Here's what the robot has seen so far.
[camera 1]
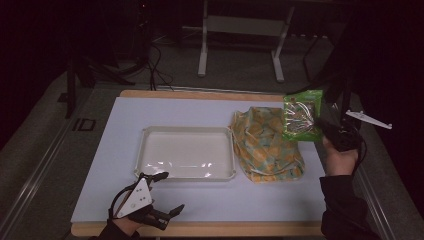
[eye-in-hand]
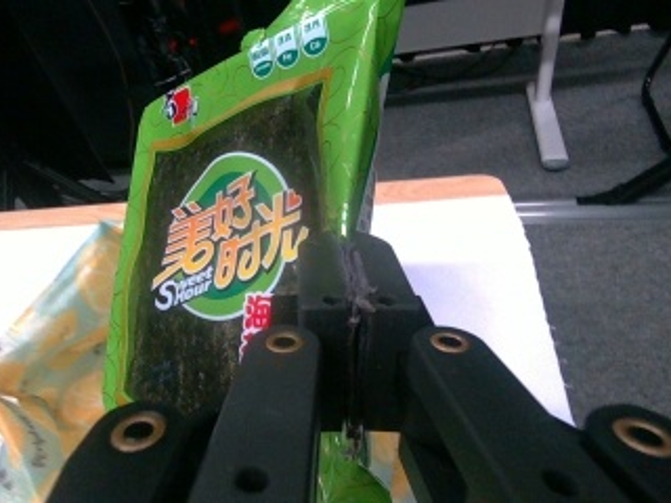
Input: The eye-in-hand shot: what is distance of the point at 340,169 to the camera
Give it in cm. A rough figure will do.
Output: 10
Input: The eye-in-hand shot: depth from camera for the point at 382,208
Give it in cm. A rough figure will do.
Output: 44
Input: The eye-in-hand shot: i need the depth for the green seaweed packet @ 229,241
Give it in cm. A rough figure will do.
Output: 13
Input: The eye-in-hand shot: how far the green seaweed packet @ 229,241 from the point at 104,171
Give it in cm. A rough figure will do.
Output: 170
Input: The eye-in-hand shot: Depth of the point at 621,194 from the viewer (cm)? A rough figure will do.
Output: 125
